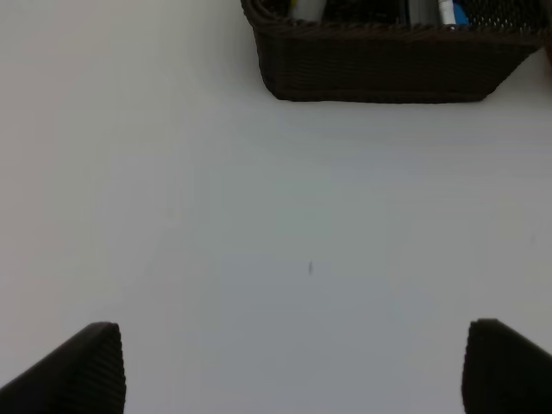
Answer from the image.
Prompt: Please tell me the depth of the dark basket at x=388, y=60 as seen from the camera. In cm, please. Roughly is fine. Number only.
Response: 47

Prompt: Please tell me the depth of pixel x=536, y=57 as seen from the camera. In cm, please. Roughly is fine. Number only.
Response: 65

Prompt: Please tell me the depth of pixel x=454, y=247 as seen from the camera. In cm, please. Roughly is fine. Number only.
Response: 44

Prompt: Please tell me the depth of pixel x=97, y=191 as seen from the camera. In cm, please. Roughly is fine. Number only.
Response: 43

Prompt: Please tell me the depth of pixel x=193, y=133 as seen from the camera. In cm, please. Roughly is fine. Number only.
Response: 49

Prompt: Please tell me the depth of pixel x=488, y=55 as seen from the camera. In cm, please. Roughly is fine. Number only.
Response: 47

